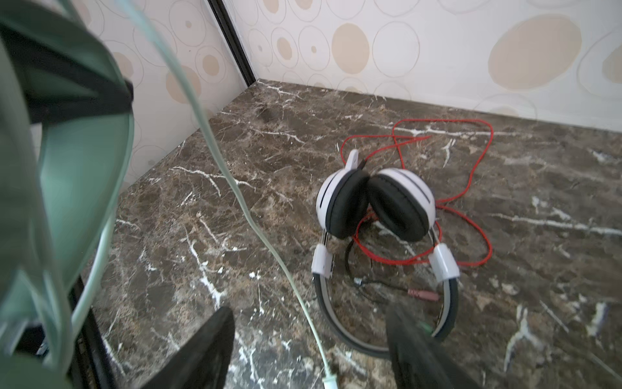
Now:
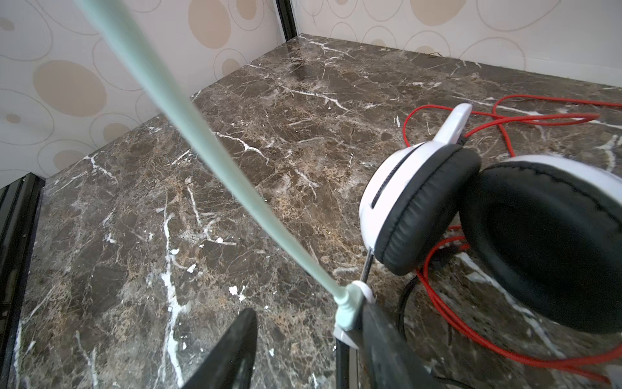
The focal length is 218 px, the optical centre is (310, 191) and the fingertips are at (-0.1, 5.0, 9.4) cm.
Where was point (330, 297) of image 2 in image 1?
[310, 262]
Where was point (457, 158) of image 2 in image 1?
[352, 177]
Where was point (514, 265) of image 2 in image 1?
[394, 221]
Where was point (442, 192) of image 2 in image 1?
[347, 195]
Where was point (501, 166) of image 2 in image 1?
[374, 177]
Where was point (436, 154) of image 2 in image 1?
[343, 177]
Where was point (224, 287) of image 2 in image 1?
[245, 275]
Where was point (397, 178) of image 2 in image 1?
[328, 191]
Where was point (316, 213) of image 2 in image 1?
[294, 217]
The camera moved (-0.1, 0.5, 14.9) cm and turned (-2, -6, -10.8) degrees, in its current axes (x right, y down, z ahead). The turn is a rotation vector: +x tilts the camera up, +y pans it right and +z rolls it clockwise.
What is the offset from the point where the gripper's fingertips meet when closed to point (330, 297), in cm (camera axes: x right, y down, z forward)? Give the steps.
Same point in image 1: (310, 262)
Lens distortion: small
Corrected for the turn = (310, 262) rotated by (2, 6, 10.8) degrees = (320, 255)
Disparity in y = 255 - 297 = -42 px
Pixels from centre = 255 - 191 = 64 px
Depth = (focal length × move down - pixels from centre × move ahead) / disparity = (218 × 0.5 - 64 × 14.9) / (-42) = (109 - 953.6) / (-42) = -844.6 / (-42) = 20.1 cm
Right of the camera ≈ 1.8 cm
Down from the camera ≈ 9.2 cm
Offset = (right, down, depth) - fingertips = (1.8, 9.2, 20.1) - (-0.1, 5.0, 9.4) = (1.9, 4.2, 10.7) cm
If I closed now, would that point be between the fingertips? no
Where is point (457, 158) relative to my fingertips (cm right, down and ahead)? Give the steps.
Same point in image 1: (352, 177)
Lens distortion: small
Corrected for the turn = (352, 177) rotated by (2, 6, 10.8) degrees = (379, 179)
Disparity in x = 379 - 457 = -78 px
Pixels from centre = 379 - 310 = 69 px
Depth = (focal length × move right - pixels from centre × move ahead) / disparity = (218 × (-0.1) - 69 × 14.9) / (-78) = (-21.8 - 1028.1) / (-78) = -1049.9 / (-78) = 13.5 cm
Right of the camera = (x - centre x) × depth / focal length = (457 - 310) × 13.5 / 218 = 9.1 cm
Down from the camera = (y - centre y) × depth / focal length = (158 - 191) × 13.5 / 218 = -2.0 cm
Offset = (right, down, depth) - fingertips = (9.1, -2.0, 13.5) - (-0.1, 5.0, 9.4) = (9.2, -7.0, 4.1) cm
If I closed now, would that point be between the fingertips? no
